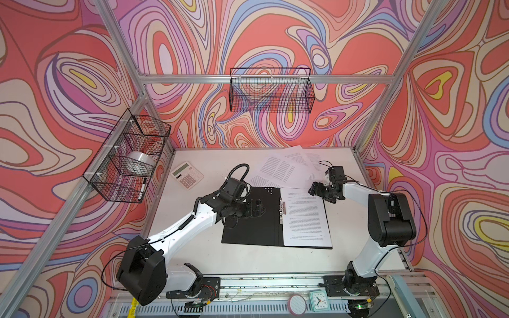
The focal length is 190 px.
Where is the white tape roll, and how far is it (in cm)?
(140, 158), 75.0 cm
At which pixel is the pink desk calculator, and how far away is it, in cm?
(186, 173), 107.9 cm
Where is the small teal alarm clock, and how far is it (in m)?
(319, 300), 0.705 m
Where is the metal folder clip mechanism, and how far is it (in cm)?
(282, 204), 96.8 cm
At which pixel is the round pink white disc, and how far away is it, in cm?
(297, 304), 67.9 cm
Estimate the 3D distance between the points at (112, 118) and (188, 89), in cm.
37.1
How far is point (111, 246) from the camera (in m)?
0.745
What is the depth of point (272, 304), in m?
0.720
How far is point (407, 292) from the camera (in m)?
0.697
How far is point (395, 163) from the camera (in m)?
0.936
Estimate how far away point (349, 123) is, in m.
1.161
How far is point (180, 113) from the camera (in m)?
1.074
